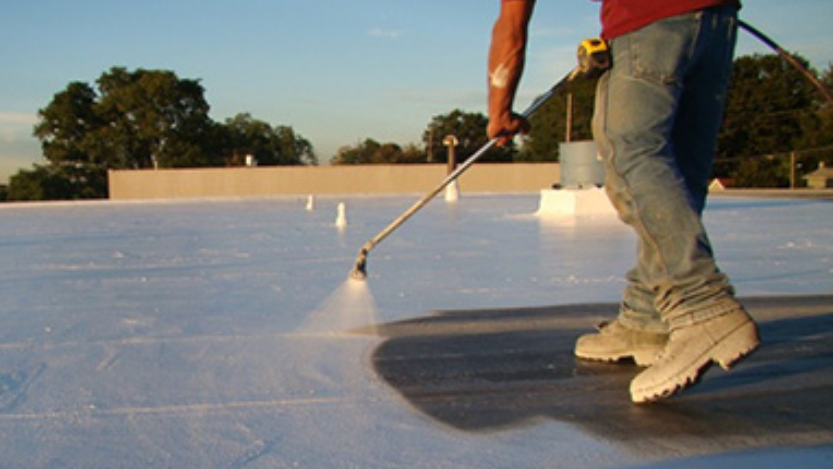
<question>Measure the white work boot at pixel (696,354) for me, longest side. Answer in feet. Reply in plain English.</question>
<answer>I'd guess 1.0 ft.</answer>
<question>check: width of the white work boot at pixel (696,354) < 0.1 ft?</question>
<answer>No.</answer>
<question>I want to know how far the blue jeans is from the camera. Answer in feet. Reply in plain English.</question>
<answer>It's 7.8 ft away.</answer>
<question>Along the viewing direction, how far away is the spray wand in feet? Reply in plain English.</question>
<answer>It's about 8.0 ft away.</answer>
